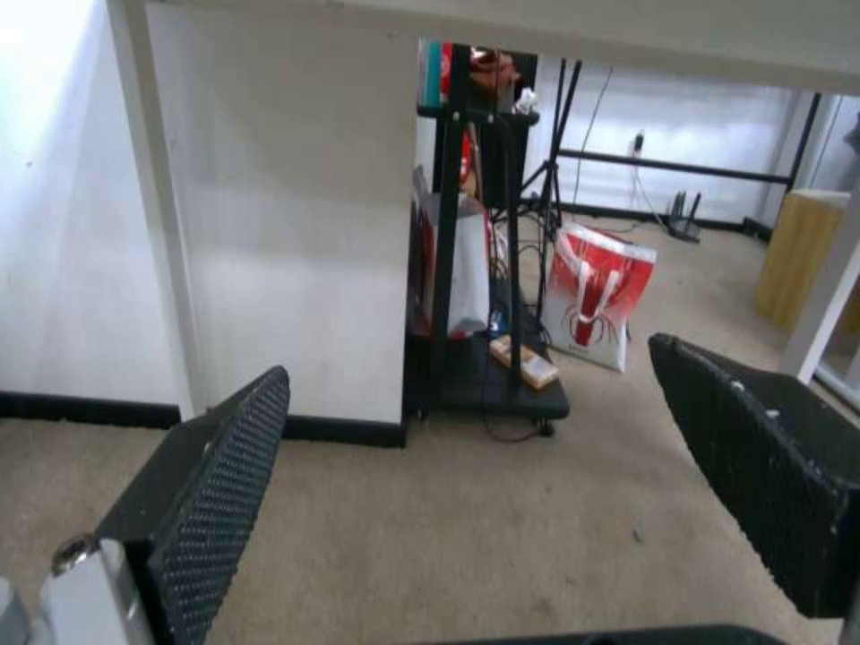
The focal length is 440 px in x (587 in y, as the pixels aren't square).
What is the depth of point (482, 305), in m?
1.16
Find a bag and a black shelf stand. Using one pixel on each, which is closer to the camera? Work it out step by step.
Bag: pixel (601, 271), depth ≈ 131.1 cm
Black shelf stand: pixel (449, 374), depth ≈ 111.9 cm
Comparison: 111.9 < 131.1
Answer: black shelf stand
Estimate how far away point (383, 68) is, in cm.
75.5
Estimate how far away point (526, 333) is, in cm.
130.9
